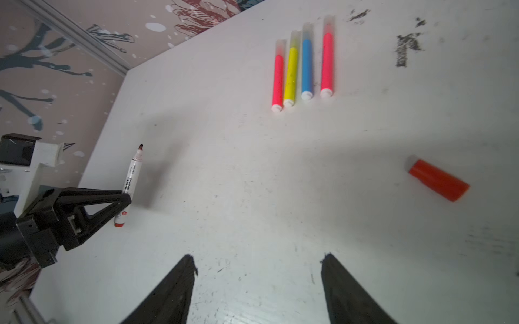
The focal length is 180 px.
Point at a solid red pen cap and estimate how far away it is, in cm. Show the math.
Pixel: (438, 179)
Endpoints: (430, 188), (440, 169)
Span in the image = √((440 − 430)² + (188 − 169)²) = 21 px
Real span ≈ 1.8 cm
Depth = focal length × real span / span in the image = 180 × 1.8 / 21 = 15.4 cm
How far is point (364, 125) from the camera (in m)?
0.21
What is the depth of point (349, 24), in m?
0.27
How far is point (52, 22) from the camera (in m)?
0.56
